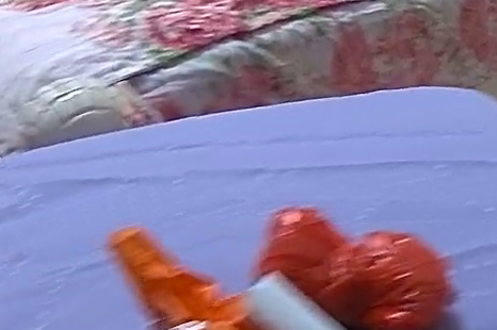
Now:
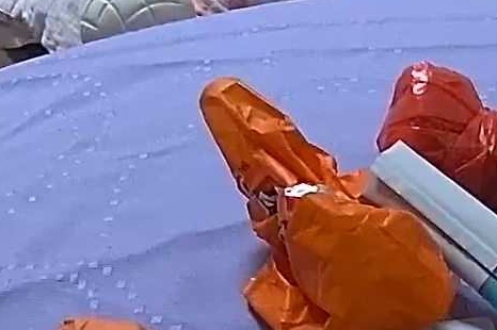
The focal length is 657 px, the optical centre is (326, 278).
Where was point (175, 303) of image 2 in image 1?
out of view
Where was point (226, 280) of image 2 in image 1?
out of view
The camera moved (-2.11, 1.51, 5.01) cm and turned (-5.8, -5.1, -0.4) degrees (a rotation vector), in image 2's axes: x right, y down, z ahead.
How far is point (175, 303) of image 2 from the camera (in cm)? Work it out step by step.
Match in image 1: out of view, so can't triangulate
Depth: about 19.9 cm
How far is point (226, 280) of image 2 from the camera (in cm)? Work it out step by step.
Match in image 1: out of view, so can't triangulate
Depth: about 20.4 cm
